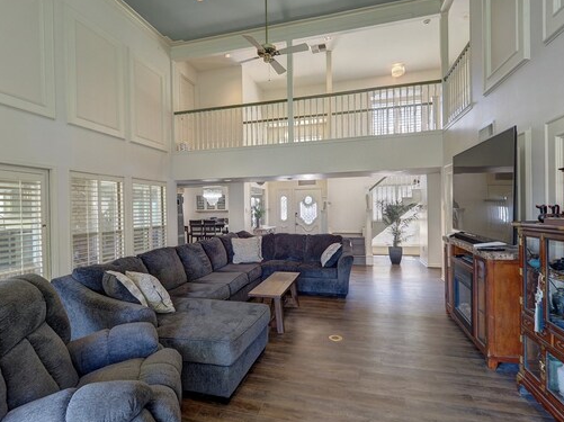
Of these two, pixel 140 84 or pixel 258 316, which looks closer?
pixel 258 316

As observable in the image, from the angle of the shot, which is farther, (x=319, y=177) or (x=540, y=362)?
(x=319, y=177)

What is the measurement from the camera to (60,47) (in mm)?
4074

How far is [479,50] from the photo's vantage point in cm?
389

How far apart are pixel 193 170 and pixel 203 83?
3544mm

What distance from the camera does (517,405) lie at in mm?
2298

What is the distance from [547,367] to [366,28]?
5.79 m

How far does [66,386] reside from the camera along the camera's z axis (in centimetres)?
161

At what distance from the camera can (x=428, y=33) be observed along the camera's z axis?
712 centimetres

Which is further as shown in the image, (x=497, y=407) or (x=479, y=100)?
(x=479, y=100)

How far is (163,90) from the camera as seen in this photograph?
6420 mm

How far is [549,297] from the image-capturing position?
2.19 meters

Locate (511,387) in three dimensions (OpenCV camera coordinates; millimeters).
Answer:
(1799, 1398, 2518)

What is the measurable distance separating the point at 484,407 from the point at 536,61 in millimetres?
2746

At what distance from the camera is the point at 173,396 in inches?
58.8

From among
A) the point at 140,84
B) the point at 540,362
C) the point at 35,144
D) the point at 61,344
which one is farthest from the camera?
the point at 140,84

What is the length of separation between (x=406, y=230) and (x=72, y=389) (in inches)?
398

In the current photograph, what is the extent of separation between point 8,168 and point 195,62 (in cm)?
601

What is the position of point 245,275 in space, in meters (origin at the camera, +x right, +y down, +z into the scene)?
(-0.56, 0.98, 4.68)

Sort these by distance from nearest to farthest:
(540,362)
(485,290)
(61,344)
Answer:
1. (61,344)
2. (540,362)
3. (485,290)

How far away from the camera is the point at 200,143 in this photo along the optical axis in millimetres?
6791

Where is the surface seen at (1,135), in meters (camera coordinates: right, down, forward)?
(-3.13, -0.84, 3.31)

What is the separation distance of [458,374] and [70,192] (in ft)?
16.3
